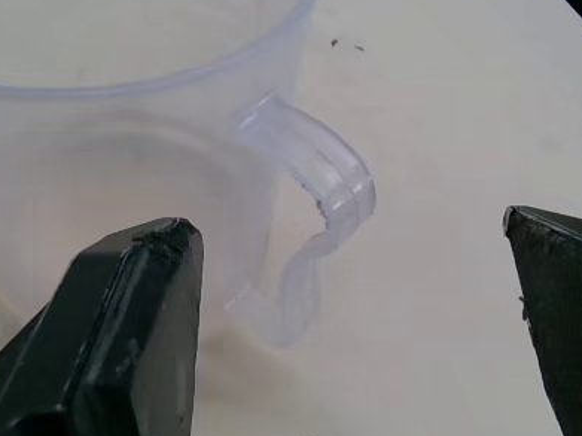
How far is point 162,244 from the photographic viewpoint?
0.078 metres

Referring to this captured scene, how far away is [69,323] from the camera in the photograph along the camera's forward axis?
2.49 inches

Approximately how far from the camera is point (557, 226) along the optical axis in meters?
0.083

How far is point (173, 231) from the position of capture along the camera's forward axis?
85 millimetres

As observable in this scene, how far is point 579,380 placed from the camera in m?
0.073

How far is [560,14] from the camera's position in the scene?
0.374 m

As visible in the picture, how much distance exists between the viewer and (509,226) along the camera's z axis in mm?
103

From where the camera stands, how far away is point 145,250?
7.4 centimetres
